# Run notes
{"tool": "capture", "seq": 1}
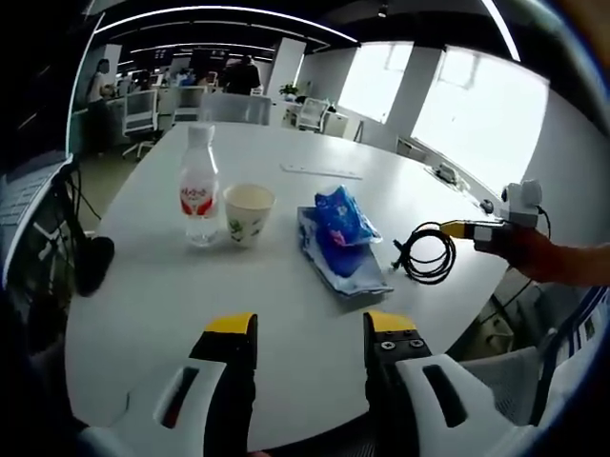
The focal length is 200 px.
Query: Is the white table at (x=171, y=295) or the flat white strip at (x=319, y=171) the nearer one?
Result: white table
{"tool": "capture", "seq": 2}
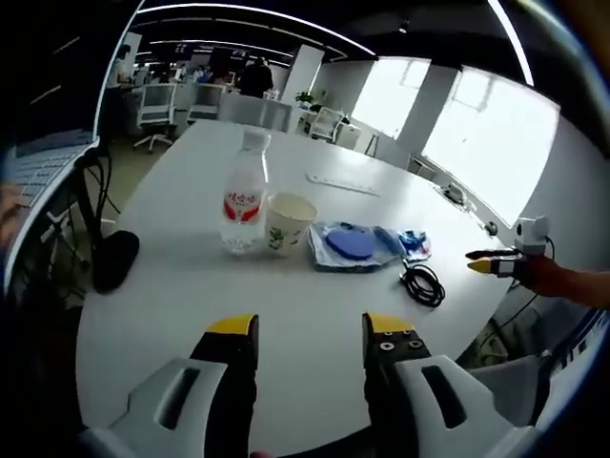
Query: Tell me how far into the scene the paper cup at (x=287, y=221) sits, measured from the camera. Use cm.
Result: 26.5
